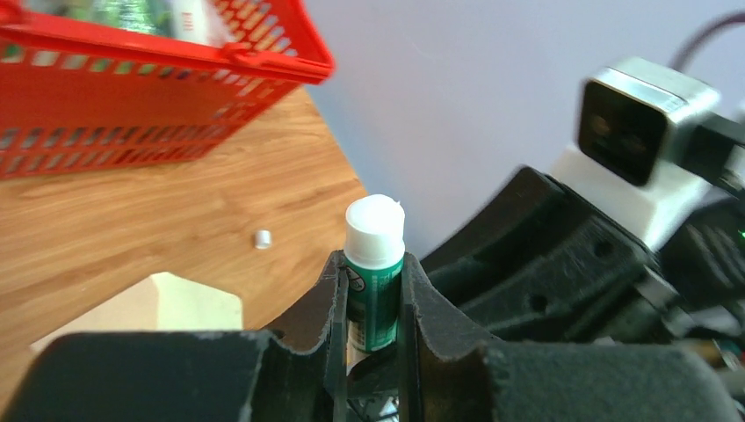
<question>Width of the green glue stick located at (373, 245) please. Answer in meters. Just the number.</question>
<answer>0.017</answer>
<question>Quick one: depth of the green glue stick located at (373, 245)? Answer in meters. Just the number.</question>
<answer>0.111</answer>
